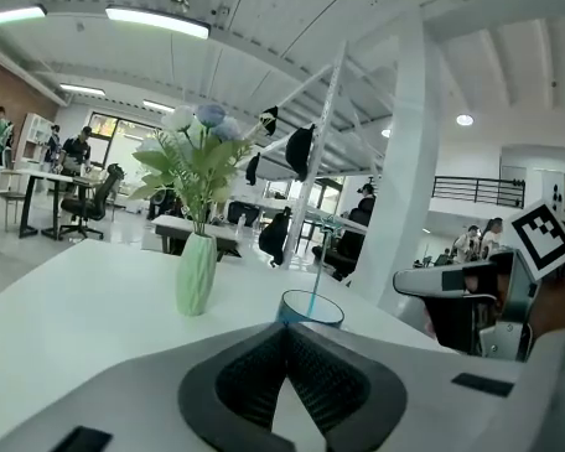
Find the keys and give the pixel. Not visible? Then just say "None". None
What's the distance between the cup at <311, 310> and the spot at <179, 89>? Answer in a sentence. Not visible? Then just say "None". That's roughly 499.1 cm.
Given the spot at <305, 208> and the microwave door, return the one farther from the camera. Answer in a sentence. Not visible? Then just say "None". None
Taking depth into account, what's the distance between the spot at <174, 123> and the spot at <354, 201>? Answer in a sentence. It's about 496.1 cm.
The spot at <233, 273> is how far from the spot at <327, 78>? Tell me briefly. About 131.5 cm apart.
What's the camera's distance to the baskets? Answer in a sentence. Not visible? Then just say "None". None
